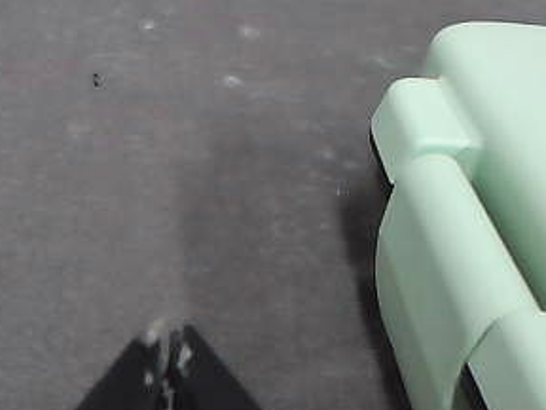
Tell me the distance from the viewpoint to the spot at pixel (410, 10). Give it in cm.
58.6 centimetres
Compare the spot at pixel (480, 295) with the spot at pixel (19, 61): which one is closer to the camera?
the spot at pixel (480, 295)
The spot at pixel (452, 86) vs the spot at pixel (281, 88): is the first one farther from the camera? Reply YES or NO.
NO
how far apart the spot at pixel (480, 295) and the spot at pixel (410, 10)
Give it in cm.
38.7 centimetres
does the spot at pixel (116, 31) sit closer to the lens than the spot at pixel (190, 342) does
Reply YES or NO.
NO
